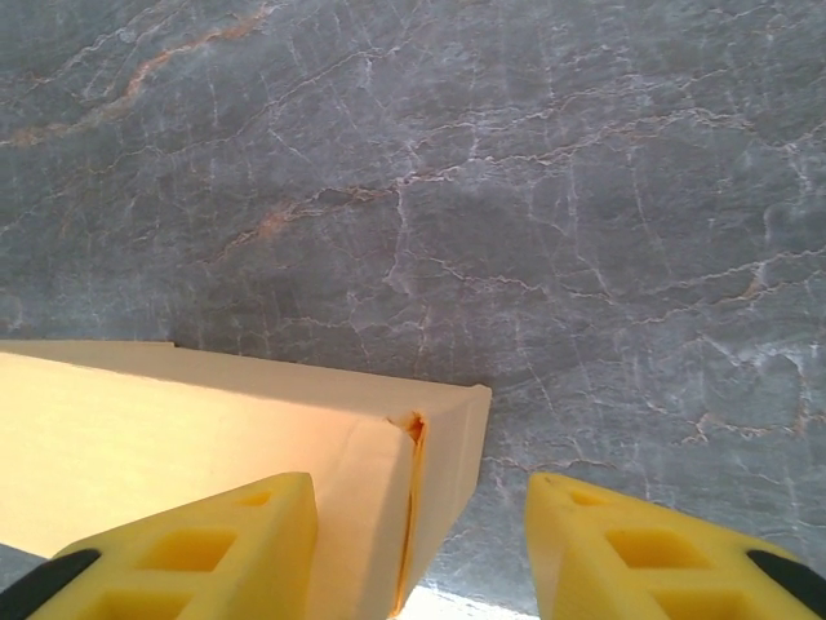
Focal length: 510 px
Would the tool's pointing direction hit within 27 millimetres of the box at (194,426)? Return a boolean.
false
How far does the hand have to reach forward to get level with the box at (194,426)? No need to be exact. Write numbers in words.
twenty-three millimetres
